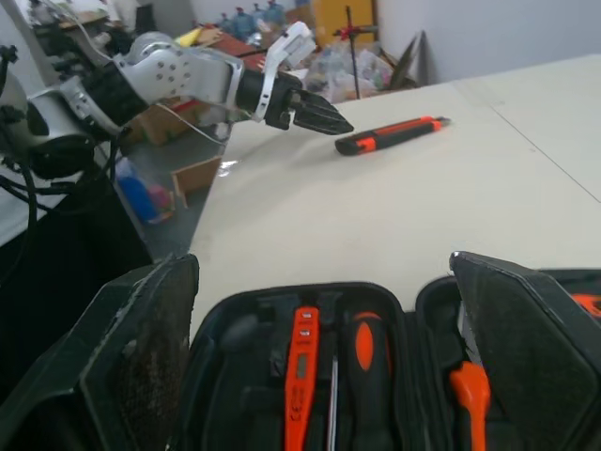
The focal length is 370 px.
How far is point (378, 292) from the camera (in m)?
0.26
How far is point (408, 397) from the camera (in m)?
0.20
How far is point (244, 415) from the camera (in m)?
0.23
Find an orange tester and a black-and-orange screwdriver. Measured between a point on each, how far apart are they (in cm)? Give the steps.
Orange tester: at (301, 381), depth ≈ 22.3 cm
Black-and-orange screwdriver: at (364, 370), depth ≈ 21.8 cm
Difference across the image ≈ 3.8 cm
Depth difference = 22.3 − 21.8 = 0.5 cm
Total distance = √(difference across the image² + depth difference²) = √(3.8² + 0.5²) = 3.8 cm
